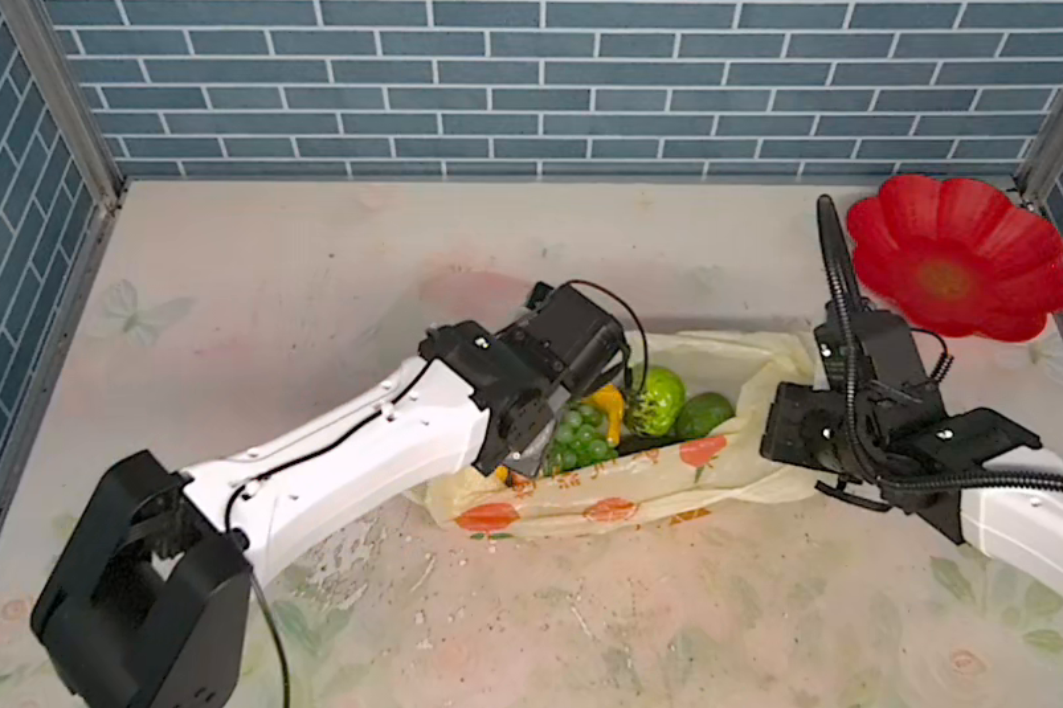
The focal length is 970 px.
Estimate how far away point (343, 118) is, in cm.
120.1
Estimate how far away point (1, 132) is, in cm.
104.5
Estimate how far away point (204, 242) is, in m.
1.176
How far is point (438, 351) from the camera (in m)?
0.613
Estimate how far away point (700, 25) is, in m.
1.093
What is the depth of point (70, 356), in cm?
107.9
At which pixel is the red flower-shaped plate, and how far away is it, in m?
(967, 258), 1.169 m
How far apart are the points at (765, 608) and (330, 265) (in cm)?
60.9
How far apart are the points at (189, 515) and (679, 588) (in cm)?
55.4
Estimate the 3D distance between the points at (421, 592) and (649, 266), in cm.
46.5
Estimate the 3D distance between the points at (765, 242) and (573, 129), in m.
0.275
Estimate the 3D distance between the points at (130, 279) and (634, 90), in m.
0.634
